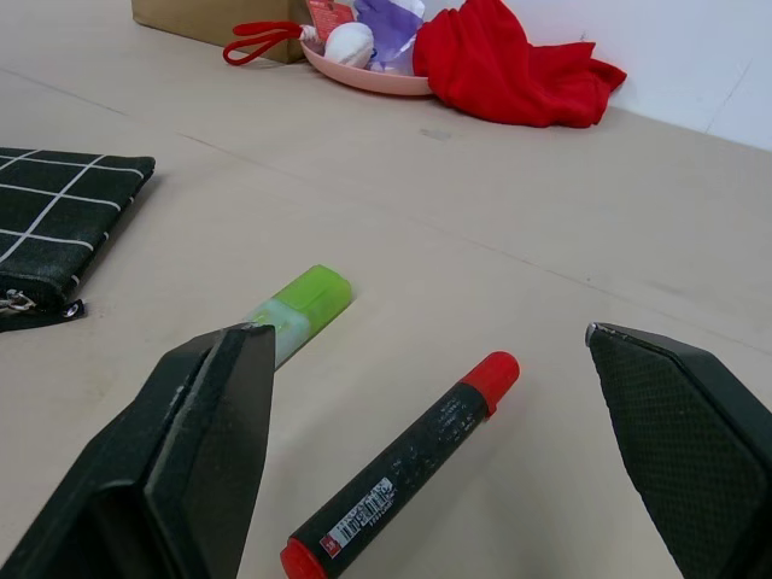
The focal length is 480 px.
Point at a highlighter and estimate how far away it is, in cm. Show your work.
Position in the image: (299, 311)
Edge pixels: (282, 288), (318, 333)
Size in pixels = √((318 - 282)² + (333 - 288)²) = 58 px
Real size ≈ 2.7 cm
Distance from the camera = focal length · real size / size in pixels = 480 · 2.7 / 58 = 22.3 cm
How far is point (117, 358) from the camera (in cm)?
19.6
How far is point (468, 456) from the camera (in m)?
0.182
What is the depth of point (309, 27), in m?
0.502
